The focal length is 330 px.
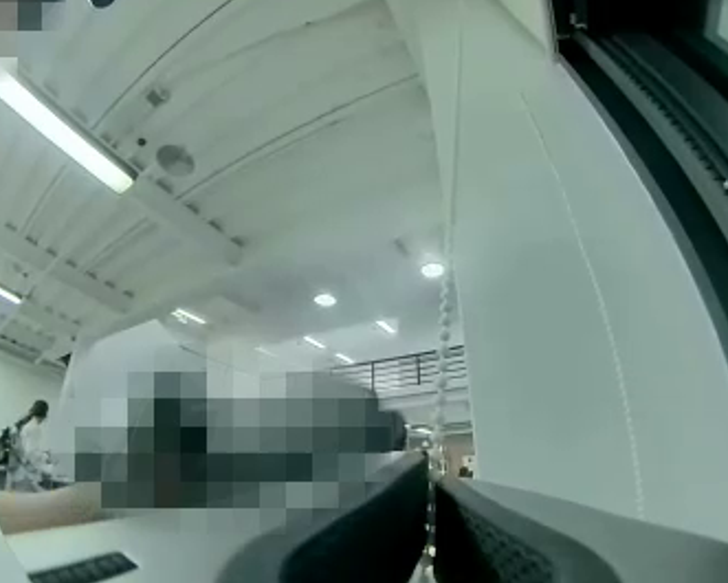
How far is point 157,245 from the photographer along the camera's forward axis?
8.137 ft

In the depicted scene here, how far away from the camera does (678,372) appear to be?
7.71 inches

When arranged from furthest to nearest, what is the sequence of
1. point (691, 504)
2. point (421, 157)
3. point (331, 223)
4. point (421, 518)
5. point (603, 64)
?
point (331, 223) → point (421, 157) → point (603, 64) → point (691, 504) → point (421, 518)

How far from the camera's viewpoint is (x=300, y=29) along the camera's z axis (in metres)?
1.167

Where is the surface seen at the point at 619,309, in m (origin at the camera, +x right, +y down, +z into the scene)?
(0.232, 0.015, 0.247)

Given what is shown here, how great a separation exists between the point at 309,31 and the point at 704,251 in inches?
59.43

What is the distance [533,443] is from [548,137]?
0.379m

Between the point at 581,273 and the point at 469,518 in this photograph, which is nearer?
the point at 469,518

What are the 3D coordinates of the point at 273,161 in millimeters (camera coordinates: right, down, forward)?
(-509, -709, 1786)

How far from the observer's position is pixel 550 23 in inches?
15.53

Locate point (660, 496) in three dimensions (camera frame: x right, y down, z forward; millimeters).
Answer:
(224, 162, 167)

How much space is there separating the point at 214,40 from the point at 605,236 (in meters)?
1.626

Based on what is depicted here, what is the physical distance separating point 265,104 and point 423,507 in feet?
5.769

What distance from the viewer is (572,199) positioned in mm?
319

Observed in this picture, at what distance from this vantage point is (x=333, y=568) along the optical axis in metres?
0.063

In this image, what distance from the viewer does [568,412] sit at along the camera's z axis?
0.237 meters

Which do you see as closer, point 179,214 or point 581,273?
point 581,273

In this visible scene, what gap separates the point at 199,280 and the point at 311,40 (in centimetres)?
196.2

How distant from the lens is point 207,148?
5.594ft

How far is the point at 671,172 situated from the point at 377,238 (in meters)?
1.709

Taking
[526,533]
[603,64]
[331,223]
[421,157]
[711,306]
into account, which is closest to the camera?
[526,533]

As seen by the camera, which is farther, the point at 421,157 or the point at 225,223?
the point at 225,223

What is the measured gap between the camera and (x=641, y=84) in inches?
10.77
